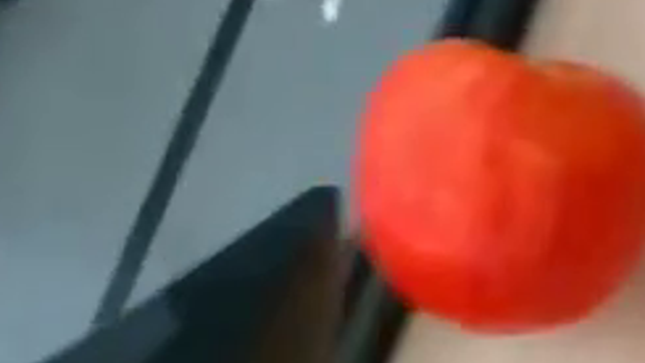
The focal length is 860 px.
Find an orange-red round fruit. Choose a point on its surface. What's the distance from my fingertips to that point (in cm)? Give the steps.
Where the fingertips would meet: pixel (504, 239), depth ≈ 11.0 cm
Orange-red round fruit: pixel (504, 182), depth ≈ 17.4 cm
Ahead = object depth - fingertip depth = 17.4 - 11.0 = 6.4 cm
Right of the fingertips ≈ 0.6 cm
Down from the fingertips ≈ 0.0 cm
Straight-line distance = √(ahead² + right² + down²) = √(6.4² + 0.6² + 0.0²) = 6.4 cm
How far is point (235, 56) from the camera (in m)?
1.541
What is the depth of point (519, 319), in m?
0.185
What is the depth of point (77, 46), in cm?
180.9
